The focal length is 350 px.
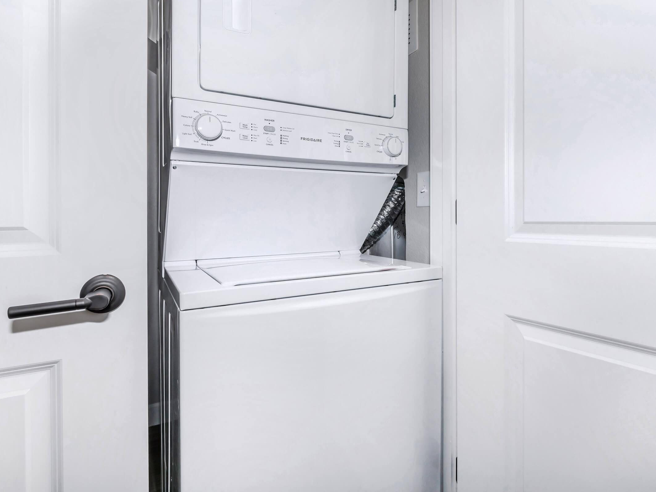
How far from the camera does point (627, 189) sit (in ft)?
2.61

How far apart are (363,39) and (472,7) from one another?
347 mm

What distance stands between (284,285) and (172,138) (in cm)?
47

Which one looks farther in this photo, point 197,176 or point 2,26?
point 197,176

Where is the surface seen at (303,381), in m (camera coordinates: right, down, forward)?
(-0.07, 0.35, 0.92)

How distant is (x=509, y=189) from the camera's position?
1.03 metres

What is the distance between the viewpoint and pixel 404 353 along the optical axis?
3.59 ft

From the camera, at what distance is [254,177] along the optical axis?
1.08 m

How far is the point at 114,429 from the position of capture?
67 cm

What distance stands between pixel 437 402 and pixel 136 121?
46.7 inches

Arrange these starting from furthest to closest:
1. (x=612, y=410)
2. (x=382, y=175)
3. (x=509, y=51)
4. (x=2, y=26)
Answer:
(x=382, y=175), (x=509, y=51), (x=612, y=410), (x=2, y=26)

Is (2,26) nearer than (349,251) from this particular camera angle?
Yes

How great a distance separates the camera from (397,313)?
1.07m

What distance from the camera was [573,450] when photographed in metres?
0.91

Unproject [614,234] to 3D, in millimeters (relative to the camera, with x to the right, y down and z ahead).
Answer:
(663, -27, 822)

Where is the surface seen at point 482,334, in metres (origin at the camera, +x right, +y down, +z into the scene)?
(0.48, 0.28, 1.11)

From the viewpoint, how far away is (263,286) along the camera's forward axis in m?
0.86

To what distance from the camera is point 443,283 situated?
3.97 ft

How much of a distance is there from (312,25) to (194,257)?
2.59 ft

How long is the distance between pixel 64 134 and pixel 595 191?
1128 mm

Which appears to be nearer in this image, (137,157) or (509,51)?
(137,157)

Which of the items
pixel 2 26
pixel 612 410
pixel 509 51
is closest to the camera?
pixel 2 26

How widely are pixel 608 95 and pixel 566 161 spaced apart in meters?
0.16
